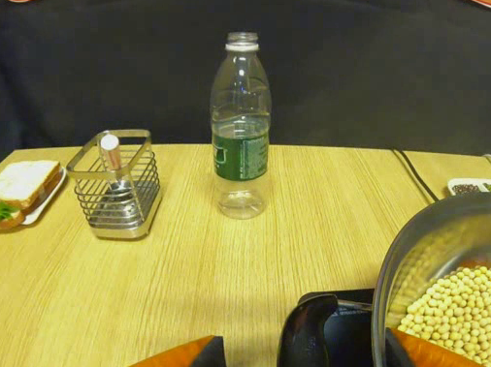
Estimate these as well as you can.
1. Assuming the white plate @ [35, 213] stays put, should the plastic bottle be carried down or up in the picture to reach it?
Down.
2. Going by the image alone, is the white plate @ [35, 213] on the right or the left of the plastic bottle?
Left.
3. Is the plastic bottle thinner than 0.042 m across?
No.
